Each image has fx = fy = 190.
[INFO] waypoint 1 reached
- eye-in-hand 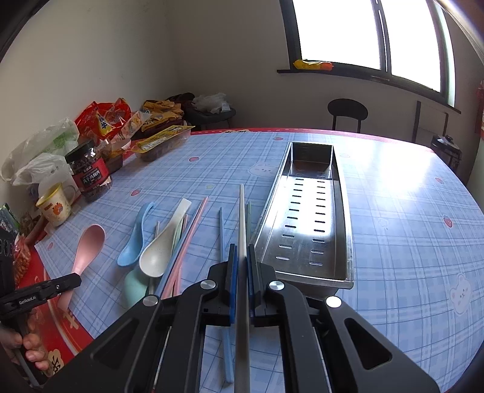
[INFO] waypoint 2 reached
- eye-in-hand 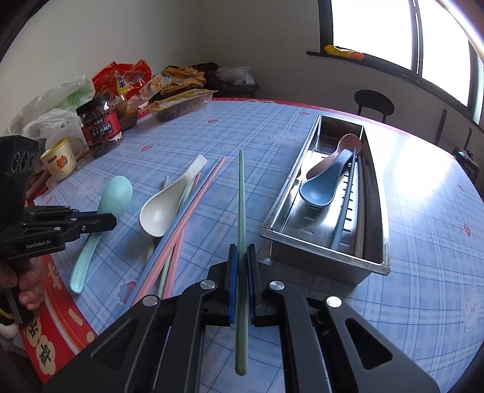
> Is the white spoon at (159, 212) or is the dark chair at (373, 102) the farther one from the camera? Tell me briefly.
Farther: the dark chair
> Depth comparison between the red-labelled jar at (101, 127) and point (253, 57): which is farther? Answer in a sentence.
Point (253, 57) sits farther back.
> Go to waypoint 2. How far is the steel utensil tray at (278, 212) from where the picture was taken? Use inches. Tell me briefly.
Estimated at 5.3 inches.
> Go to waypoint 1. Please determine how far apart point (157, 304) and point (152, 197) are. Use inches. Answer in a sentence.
I'd say 11.8 inches.
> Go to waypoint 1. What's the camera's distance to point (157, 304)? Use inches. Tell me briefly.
2.5 inches, roughly.
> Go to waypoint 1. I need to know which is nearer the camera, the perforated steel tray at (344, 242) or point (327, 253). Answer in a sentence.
The perforated steel tray at (344, 242) is in front.
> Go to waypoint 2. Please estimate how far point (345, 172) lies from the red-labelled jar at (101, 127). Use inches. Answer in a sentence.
It comes to 19.2 inches.
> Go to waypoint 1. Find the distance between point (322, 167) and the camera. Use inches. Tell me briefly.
Close to 13.1 inches.
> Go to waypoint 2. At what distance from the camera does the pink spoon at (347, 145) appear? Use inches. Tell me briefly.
10.0 inches, roughly.
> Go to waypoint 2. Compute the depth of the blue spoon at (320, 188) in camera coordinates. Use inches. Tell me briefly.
7.3 inches or so.
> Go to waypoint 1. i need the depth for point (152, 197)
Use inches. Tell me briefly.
12.9 inches, roughly.
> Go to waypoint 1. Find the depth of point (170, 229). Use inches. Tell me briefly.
Approximately 9.2 inches.
